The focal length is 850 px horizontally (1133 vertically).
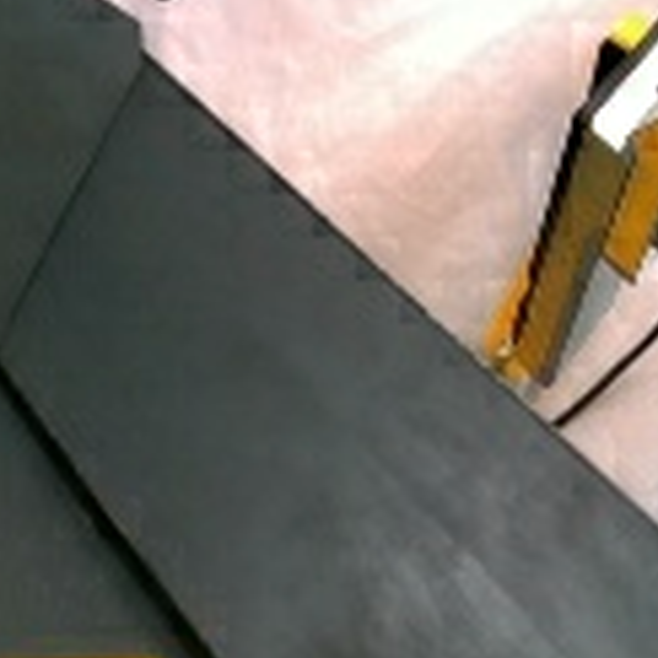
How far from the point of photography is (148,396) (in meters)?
0.47

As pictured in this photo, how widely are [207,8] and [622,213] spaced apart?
654 mm

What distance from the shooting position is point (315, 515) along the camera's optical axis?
43.6cm

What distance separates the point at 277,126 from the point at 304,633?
34.3 centimetres

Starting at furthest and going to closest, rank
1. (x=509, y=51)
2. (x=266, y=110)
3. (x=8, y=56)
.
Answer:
1. (x=266, y=110)
2. (x=509, y=51)
3. (x=8, y=56)

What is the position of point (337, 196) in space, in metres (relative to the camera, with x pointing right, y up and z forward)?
(0.006, 0.073, 0.619)

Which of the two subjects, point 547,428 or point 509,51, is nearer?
point 547,428

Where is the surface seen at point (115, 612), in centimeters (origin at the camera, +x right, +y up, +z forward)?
(-9.9, -9.9, 39.3)

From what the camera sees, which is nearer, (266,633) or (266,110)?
(266,633)

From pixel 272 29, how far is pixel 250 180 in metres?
0.17

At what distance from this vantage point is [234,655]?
396mm

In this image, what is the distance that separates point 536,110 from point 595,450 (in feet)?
0.57

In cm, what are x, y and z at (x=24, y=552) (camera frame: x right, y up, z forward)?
(-13.9, -7.6, 38.2)

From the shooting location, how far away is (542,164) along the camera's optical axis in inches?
22.39

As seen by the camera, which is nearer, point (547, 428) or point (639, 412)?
point (547, 428)

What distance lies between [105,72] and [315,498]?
283mm

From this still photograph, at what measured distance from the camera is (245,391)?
473 mm

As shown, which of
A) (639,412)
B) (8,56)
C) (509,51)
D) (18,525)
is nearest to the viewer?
(18,525)

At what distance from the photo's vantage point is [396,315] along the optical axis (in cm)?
50.7

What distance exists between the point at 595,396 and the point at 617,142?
471mm

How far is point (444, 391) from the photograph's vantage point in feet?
1.58

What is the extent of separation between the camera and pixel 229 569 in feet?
1.37

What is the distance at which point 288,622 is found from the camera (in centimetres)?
40.6
